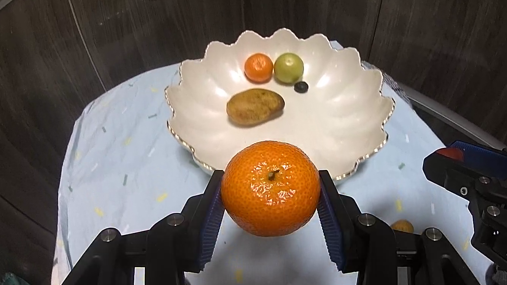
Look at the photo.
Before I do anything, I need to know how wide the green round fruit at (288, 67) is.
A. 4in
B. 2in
B

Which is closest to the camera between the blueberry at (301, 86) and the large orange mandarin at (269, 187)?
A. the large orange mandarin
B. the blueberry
A

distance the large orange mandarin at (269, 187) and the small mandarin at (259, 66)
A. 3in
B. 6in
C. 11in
C

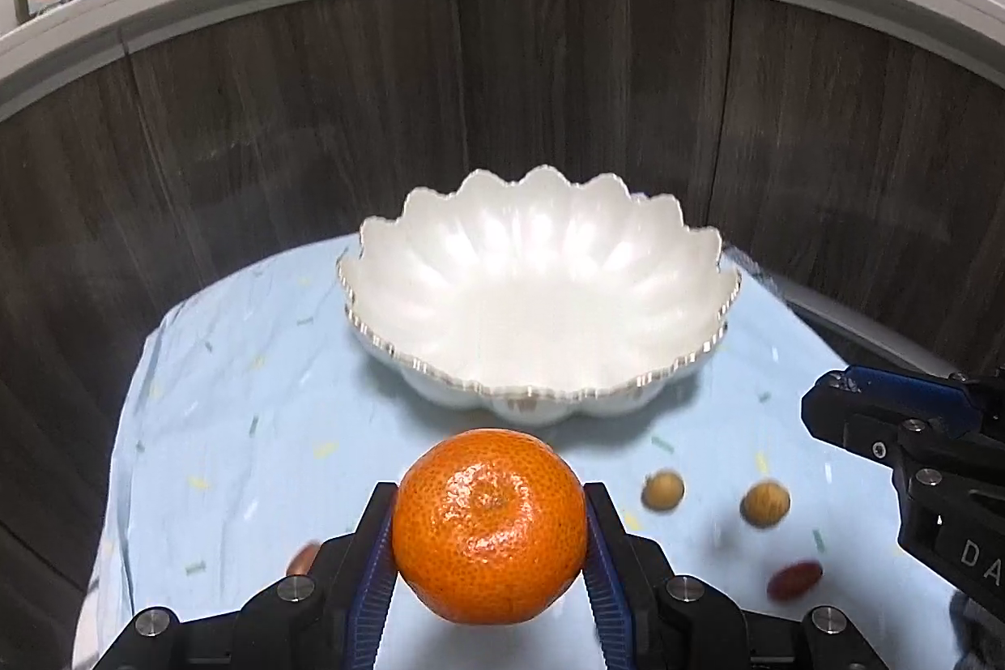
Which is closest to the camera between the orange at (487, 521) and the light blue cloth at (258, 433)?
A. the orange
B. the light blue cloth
A

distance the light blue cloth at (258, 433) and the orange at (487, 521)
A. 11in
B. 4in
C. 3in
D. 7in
A

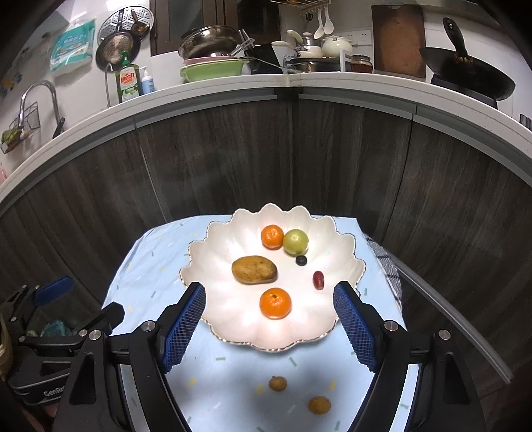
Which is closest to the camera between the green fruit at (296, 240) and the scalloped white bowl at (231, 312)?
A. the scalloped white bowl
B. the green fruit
A

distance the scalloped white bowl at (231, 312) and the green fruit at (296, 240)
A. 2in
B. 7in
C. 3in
B

